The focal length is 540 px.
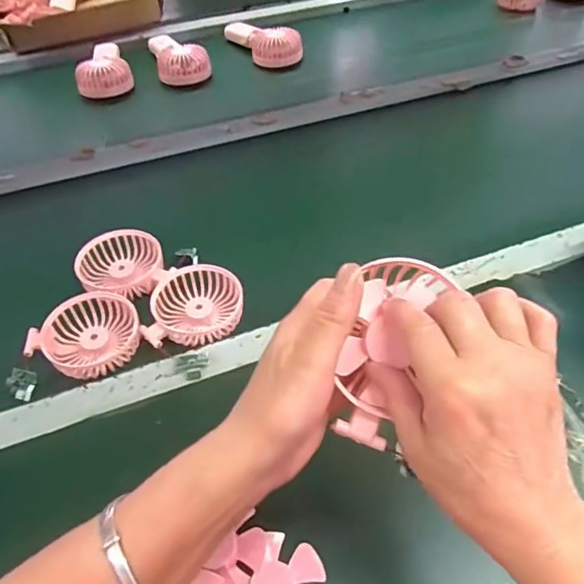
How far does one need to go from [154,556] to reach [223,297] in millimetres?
319

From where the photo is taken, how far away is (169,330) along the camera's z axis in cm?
51.8

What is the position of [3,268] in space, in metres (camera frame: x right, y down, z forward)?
(-0.445, -0.036, 0.826)

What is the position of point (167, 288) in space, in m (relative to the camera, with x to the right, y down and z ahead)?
(-0.129, -0.003, 0.557)

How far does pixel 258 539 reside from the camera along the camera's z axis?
15.30 inches

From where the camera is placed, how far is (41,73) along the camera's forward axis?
89.2 centimetres

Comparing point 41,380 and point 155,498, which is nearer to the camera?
point 155,498

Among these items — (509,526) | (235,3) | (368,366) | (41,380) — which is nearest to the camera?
(509,526)

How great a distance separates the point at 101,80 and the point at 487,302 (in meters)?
0.792

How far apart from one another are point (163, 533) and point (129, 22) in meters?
1.009

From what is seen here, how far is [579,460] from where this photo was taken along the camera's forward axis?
17.23 inches

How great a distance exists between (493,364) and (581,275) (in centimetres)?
40.1

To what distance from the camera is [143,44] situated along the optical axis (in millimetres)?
986

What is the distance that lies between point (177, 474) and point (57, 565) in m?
0.071

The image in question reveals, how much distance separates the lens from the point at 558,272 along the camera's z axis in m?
0.581

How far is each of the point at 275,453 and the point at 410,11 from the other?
3.625 feet

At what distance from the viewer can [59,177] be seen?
2.326 ft

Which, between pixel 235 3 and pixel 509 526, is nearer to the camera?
pixel 509 526

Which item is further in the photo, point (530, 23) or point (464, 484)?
point (530, 23)

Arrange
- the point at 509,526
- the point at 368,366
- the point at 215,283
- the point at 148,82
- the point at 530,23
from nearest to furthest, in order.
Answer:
the point at 509,526 < the point at 368,366 < the point at 215,283 < the point at 148,82 < the point at 530,23

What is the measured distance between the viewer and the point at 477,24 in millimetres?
1094

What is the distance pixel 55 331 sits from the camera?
0.528 m

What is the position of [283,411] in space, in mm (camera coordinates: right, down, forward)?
(-4, 60, 268)
